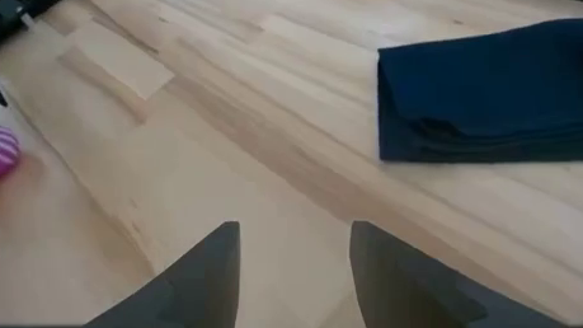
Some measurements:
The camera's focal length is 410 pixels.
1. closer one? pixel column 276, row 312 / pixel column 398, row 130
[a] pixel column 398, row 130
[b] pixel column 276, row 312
[b]
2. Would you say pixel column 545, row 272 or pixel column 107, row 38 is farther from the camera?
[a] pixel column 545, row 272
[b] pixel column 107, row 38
[b]
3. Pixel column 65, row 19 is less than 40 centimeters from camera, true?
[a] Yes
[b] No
[b]
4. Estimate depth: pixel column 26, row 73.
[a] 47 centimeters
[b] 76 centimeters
[a]
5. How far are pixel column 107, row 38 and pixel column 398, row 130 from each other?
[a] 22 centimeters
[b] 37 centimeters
[b]
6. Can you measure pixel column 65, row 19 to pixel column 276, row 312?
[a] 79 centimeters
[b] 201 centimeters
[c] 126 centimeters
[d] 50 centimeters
[d]
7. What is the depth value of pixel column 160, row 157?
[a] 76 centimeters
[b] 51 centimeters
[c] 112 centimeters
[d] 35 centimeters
[d]
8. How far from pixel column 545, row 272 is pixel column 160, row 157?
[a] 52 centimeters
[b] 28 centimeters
[b]
